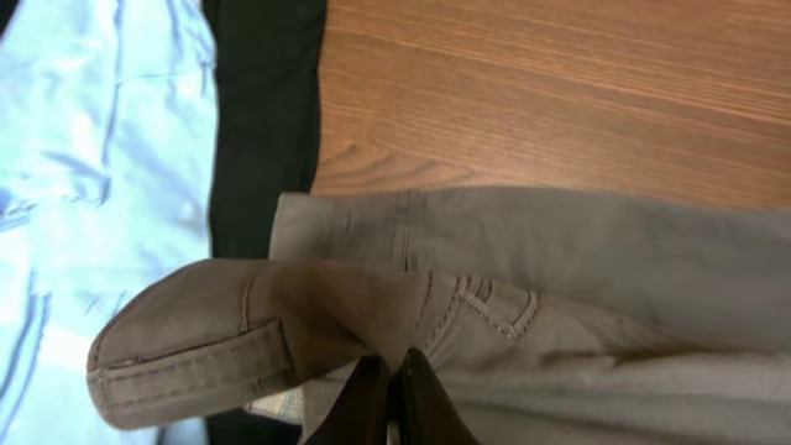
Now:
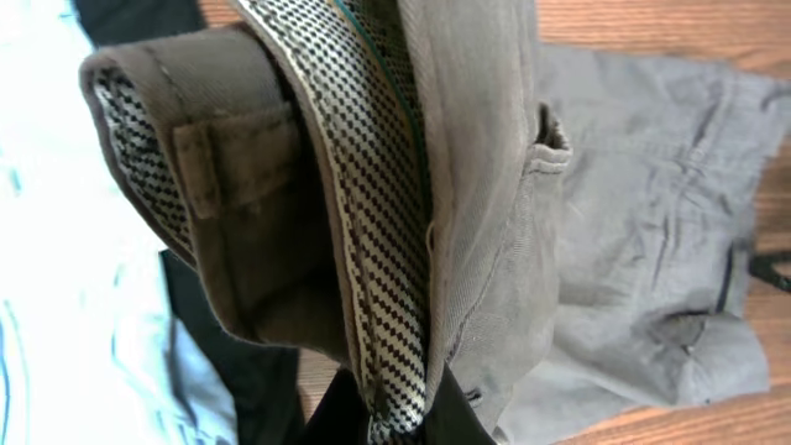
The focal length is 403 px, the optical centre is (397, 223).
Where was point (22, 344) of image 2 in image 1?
[41, 341]
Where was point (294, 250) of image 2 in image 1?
moved
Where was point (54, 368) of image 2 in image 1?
[56, 377]
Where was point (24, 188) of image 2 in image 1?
[108, 198]
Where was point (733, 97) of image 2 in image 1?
out of view
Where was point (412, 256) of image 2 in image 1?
moved
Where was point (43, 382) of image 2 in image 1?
[40, 387]
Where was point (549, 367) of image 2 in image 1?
out of view
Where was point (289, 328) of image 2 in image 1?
moved
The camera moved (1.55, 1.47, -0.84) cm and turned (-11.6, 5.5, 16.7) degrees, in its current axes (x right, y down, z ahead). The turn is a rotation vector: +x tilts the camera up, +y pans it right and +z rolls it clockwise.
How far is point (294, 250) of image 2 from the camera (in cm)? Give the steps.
Same point in image 1: it moved, so can't triangulate
Estimated depth ≈ 9.1 cm
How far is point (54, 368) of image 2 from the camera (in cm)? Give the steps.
Same point in image 1: (56, 377)
Lens distortion: small
Corrected for the turn = (56, 377) rotated by (11.6, -5.5, -16.7) degrees = (65, 393)
Parallax in y = 393 − 368 = 25 px
Pixels from centre = 393 − 223 = 170 px
Depth = (focal length × move down − pixels from centre × move ahead) / parallax = (403 × 1.47 − 170 × (-0.84)) / 25 = (592.41 − (-142.8)) / 25 = 735.21 / 25 = 29.4 cm
